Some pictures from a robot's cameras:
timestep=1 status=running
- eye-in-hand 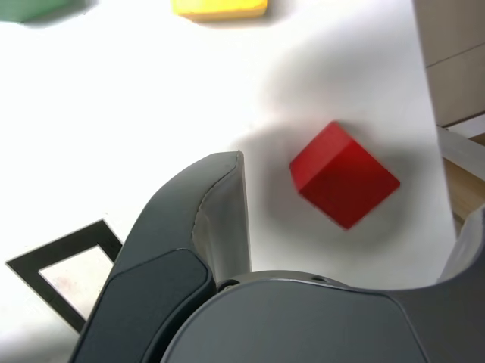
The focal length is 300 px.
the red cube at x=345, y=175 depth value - 6.1 inches
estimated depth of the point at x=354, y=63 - 6.6 inches
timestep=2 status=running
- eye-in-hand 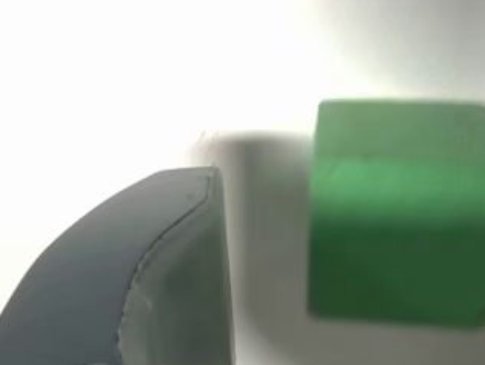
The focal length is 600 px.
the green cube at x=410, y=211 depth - 4.8 inches
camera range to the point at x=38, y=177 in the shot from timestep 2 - 7.0 inches
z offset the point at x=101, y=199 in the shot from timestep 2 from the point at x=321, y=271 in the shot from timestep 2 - 1.9 inches
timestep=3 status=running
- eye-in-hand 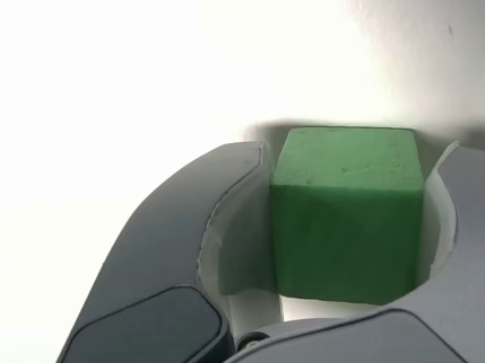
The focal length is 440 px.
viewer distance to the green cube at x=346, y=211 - 4.4 inches
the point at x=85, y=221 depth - 7.9 inches
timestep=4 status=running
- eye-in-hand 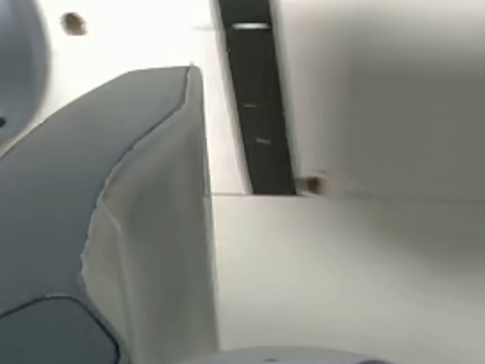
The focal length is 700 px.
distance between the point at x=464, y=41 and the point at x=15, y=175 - 6.4 inches
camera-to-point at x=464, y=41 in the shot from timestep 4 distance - 8.4 inches
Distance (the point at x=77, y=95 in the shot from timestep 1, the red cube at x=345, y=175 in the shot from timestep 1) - 6.4 inches
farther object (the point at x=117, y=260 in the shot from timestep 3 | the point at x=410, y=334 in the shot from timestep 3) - the point at x=117, y=260 in the shot from timestep 3
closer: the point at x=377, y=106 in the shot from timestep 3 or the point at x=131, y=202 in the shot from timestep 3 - the point at x=377, y=106 in the shot from timestep 3
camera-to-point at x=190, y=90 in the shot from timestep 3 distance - 6.1 inches
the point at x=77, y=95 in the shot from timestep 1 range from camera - 7.0 inches
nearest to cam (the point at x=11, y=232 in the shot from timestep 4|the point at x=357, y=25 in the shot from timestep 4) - the point at x=11, y=232 in the shot from timestep 4
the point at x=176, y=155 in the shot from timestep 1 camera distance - 7.6 inches
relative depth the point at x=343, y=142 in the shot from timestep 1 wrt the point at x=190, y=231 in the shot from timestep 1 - 2.9 inches
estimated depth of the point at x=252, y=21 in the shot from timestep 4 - 8.8 inches
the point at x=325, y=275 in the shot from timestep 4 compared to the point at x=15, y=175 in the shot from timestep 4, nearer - the point at x=15, y=175 in the shot from timestep 4
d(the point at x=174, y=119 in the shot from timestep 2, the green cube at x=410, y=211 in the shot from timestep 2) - 2.8 inches
